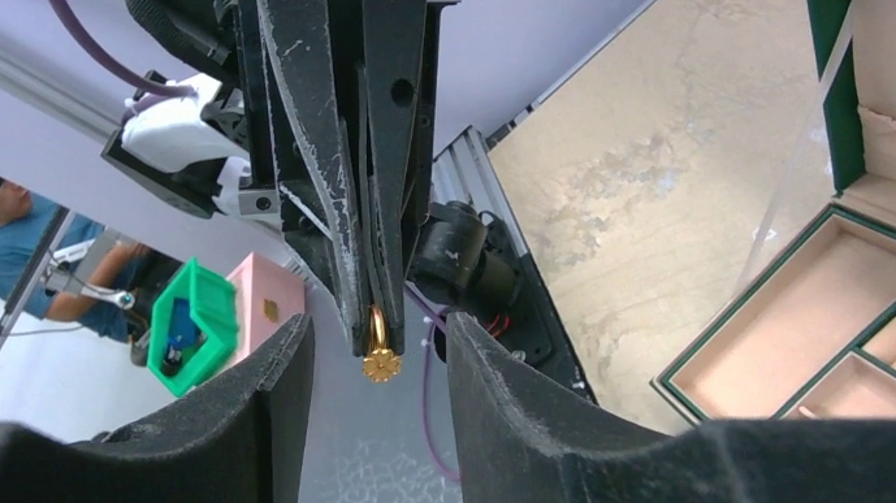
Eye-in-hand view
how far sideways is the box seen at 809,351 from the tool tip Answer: 0.264 m to the right
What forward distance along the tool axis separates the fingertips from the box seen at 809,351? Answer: approx. 0.091 m
